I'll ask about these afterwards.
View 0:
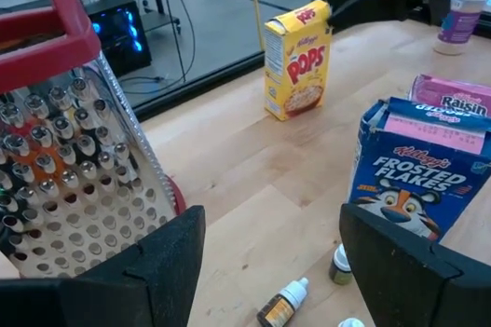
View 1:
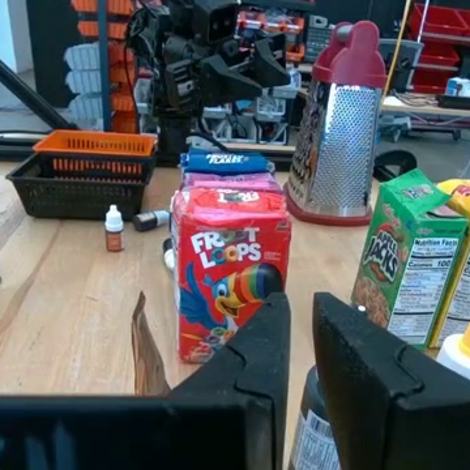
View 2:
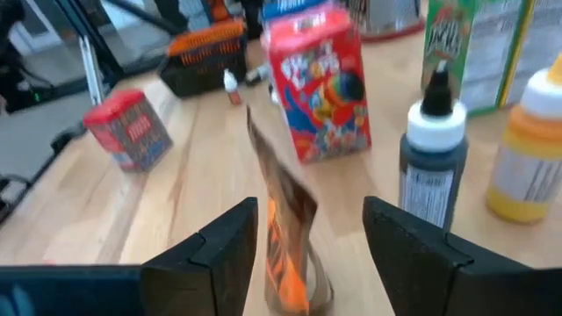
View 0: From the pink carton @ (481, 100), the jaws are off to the left as seen in the photo.
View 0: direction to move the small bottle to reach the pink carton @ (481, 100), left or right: right
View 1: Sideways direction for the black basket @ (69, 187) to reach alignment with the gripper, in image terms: right.
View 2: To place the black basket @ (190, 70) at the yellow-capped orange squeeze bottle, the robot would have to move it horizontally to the right in the image.
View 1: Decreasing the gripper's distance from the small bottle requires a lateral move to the left.
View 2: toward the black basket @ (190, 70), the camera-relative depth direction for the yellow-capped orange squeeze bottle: farther
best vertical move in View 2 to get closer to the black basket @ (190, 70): up
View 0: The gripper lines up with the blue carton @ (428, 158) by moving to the right.
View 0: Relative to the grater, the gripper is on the right.
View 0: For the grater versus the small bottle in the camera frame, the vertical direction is up.
